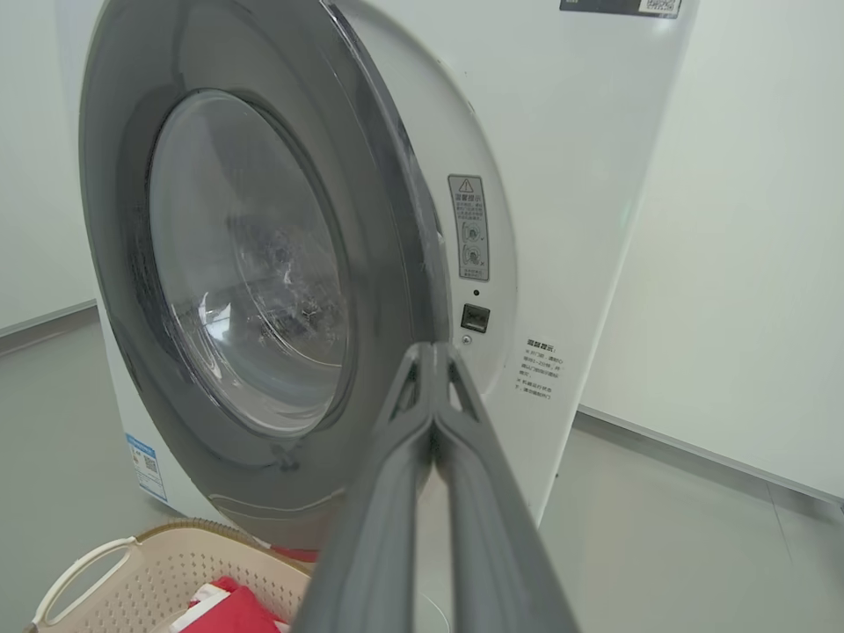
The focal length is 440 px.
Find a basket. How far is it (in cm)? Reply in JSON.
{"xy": [191, 552], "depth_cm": 49.6}
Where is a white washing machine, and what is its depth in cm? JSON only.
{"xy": [363, 161], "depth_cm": 19.8}
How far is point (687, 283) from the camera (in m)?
0.750
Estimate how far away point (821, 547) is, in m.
0.741
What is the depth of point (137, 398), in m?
0.563
